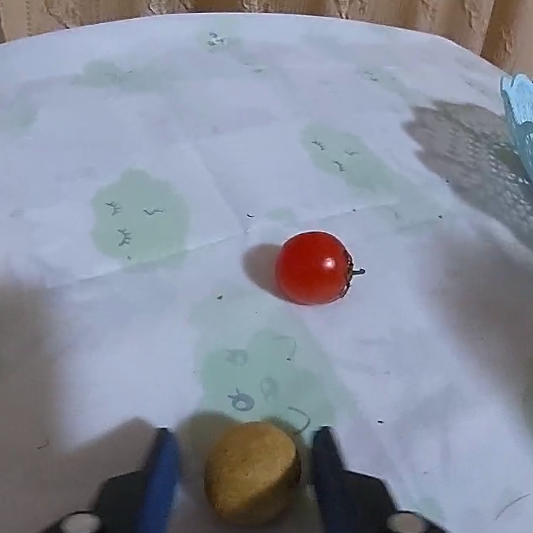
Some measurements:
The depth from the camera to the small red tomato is 6.1 in.
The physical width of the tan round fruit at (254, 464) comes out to 1.0 in.
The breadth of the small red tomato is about 1.1 in.
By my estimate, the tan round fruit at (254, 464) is 4.2 in from the camera.
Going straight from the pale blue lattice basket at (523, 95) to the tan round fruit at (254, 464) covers 12.9 in.
